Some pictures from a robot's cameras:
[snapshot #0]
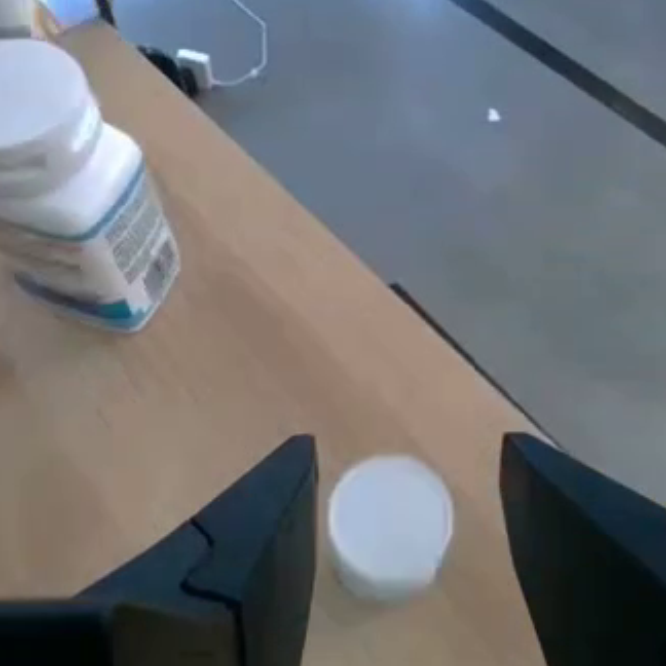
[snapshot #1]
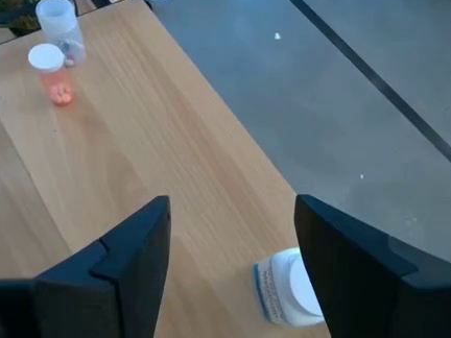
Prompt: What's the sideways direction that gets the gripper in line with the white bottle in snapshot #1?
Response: left

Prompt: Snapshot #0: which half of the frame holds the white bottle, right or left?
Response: left

